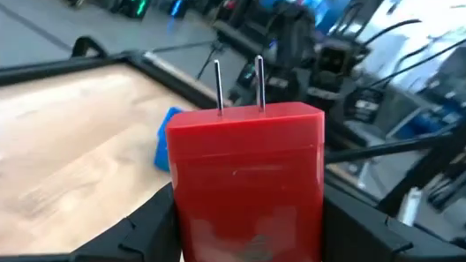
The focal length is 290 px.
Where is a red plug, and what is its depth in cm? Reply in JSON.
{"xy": [249, 196], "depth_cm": 8.6}
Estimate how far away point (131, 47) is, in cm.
348.6
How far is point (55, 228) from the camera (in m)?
0.27
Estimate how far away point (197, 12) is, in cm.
581.6
